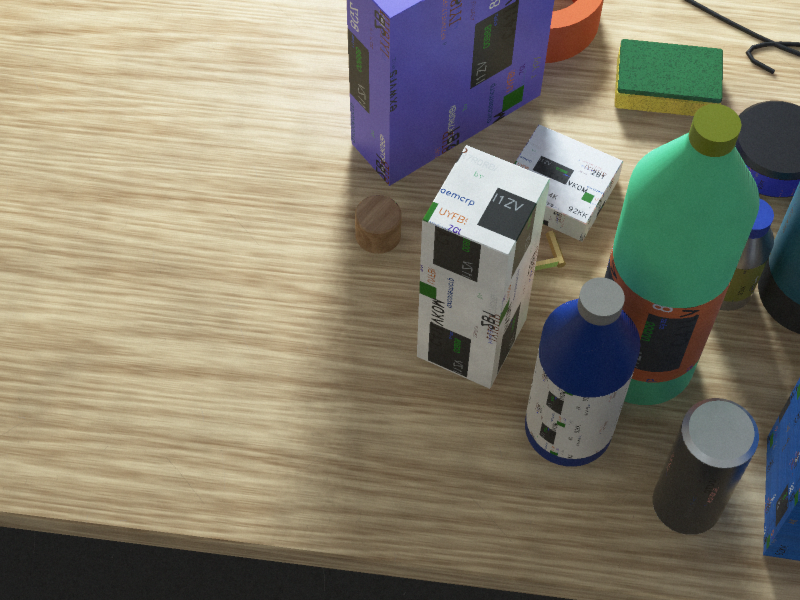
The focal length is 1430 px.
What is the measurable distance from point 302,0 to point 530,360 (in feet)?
1.42

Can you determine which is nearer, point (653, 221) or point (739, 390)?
point (653, 221)

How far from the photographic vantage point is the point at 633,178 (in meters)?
0.96

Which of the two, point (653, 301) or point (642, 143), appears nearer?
point (653, 301)

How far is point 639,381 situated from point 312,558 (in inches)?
11.26

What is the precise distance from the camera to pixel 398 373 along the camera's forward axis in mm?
1154

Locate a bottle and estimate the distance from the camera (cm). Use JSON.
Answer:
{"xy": [681, 248], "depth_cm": 94.3}

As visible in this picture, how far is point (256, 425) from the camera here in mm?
1130

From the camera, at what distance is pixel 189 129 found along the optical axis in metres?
1.28

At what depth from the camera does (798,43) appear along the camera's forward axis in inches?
52.23

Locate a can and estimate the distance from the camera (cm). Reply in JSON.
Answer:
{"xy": [704, 465], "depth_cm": 97.8}

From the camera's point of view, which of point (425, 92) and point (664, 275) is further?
point (425, 92)

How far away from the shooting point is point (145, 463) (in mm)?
1113

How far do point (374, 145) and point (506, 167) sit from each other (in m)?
0.24

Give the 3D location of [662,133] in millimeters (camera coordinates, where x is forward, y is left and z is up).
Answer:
(1278, -235, 149)

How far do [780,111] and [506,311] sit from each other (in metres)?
0.36

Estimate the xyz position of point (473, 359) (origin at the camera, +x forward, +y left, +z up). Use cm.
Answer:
(111.9, -5.8, -4.7)

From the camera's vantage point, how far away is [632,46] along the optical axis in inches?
50.86

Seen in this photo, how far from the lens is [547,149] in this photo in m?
1.23
